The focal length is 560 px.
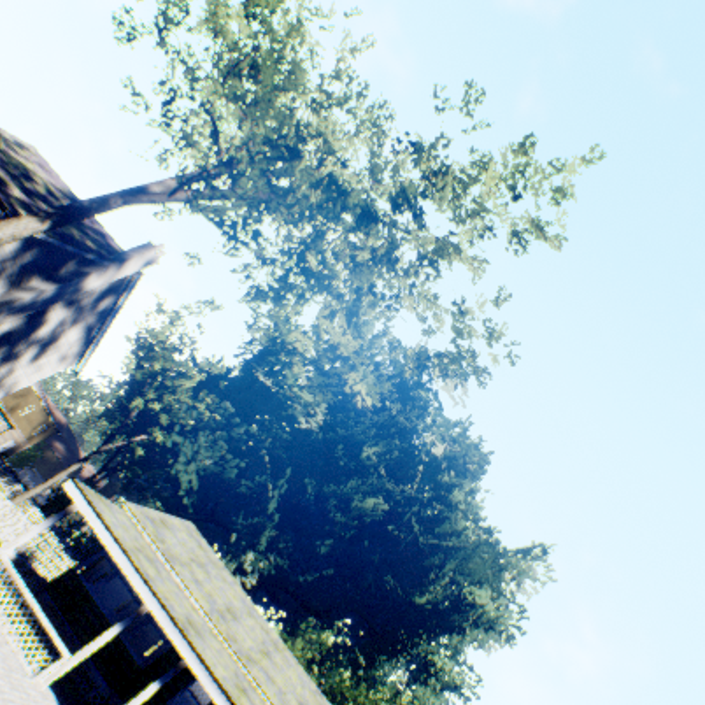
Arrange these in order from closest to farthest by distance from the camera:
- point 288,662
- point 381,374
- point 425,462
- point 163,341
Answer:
point 288,662 < point 163,341 < point 425,462 < point 381,374

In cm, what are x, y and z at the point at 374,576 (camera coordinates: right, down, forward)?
(204, 1963, 4777)

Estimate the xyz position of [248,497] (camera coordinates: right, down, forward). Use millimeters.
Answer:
(-9060, 13116, 50620)

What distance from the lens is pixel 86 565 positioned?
68.1 feet

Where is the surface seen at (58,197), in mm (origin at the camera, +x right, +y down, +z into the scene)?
(-14377, -7537, 30293)

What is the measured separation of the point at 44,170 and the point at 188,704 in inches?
1114

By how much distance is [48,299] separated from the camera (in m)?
27.4

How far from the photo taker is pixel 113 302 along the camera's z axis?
102 ft

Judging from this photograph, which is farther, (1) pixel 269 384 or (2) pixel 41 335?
(1) pixel 269 384

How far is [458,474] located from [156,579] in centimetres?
3633

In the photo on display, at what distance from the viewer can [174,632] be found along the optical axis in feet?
53.2

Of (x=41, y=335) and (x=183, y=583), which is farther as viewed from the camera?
(x=41, y=335)

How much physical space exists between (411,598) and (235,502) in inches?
714

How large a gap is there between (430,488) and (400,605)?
10.7 metres

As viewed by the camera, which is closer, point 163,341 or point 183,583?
point 183,583

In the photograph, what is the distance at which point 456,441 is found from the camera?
53.1m

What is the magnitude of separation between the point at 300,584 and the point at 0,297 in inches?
1440

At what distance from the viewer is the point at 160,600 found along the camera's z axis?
54.5 feet

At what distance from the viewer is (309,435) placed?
52.9 m

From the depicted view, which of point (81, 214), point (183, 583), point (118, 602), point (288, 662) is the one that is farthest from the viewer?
point (118, 602)

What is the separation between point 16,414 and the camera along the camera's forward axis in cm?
7077

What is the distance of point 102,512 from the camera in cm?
1821

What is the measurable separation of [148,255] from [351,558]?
33.7 m
